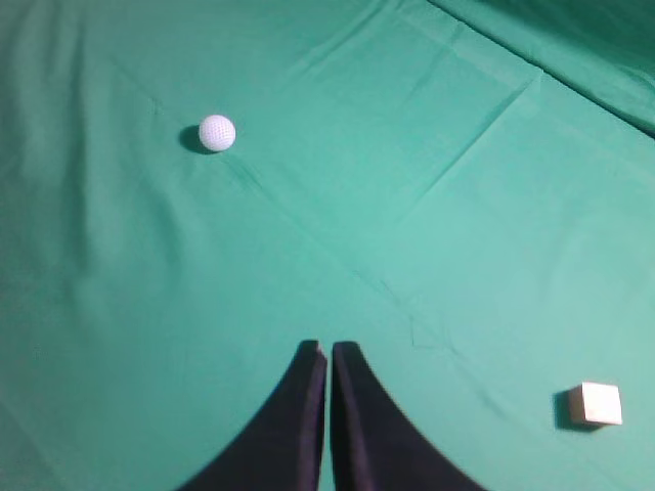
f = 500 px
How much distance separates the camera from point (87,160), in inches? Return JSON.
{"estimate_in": 23}
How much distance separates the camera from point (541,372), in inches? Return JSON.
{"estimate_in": 19}
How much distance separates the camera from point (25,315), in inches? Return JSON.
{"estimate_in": 20}
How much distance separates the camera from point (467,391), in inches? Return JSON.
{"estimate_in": 18}
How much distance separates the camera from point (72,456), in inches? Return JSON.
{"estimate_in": 17}
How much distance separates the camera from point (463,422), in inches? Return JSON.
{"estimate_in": 18}
